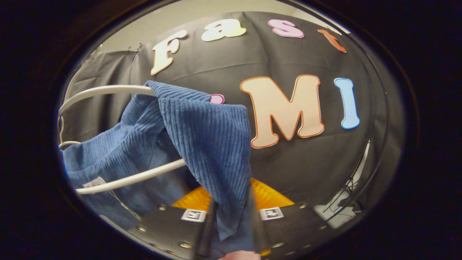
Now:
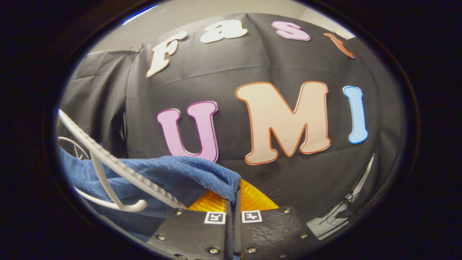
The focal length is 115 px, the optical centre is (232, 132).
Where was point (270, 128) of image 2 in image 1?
[270, 115]
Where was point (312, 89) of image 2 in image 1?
[305, 81]
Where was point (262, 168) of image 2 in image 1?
[266, 151]
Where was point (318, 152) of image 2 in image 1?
[314, 136]
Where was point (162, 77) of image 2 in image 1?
[168, 74]
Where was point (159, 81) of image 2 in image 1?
[164, 78]
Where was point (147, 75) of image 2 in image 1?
[151, 73]
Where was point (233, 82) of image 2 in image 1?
[236, 77]
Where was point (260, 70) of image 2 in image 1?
[260, 66]
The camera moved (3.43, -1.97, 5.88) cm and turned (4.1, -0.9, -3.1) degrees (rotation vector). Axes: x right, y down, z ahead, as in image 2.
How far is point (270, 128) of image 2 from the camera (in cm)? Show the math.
In image 1: (270, 115)
Lens distortion: small
Without the rotation = (270, 115) rotated by (-4.1, 0.9, 3.1) degrees = (272, 125)
Parallax in y = 125 - 128 = -3 px, too small to triangulate
Estimated depth ≈ 36.9 cm
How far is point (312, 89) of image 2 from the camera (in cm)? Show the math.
In image 1: (305, 81)
Lens distortion: too large to triangulate
Estimated depth ≈ 31.7 cm
